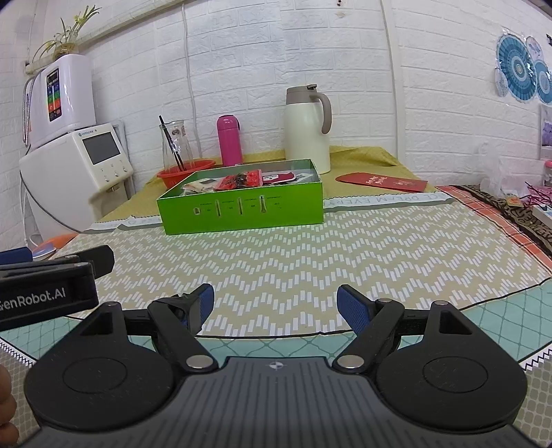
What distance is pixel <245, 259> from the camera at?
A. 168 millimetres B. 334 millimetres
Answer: B
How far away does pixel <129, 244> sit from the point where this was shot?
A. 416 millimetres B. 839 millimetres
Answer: A
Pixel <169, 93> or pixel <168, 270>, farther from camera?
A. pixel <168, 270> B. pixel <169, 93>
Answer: B
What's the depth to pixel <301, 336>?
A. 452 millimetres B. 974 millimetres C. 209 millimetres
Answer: C
